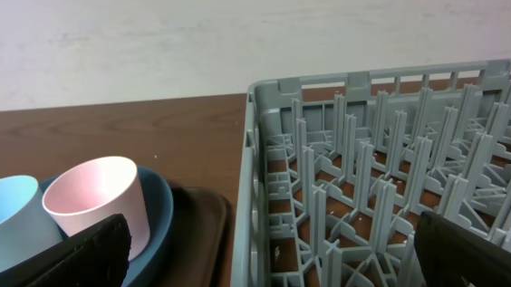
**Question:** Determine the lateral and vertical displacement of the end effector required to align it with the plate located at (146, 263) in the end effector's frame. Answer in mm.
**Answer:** Left by 94 mm, down by 119 mm.

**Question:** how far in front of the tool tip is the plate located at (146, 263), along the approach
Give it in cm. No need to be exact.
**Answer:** 9 cm.

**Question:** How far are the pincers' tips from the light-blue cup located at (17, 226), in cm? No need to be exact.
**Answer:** 24 cm.

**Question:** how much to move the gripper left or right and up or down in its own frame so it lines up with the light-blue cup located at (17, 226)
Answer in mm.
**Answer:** Left by 196 mm, down by 93 mm.

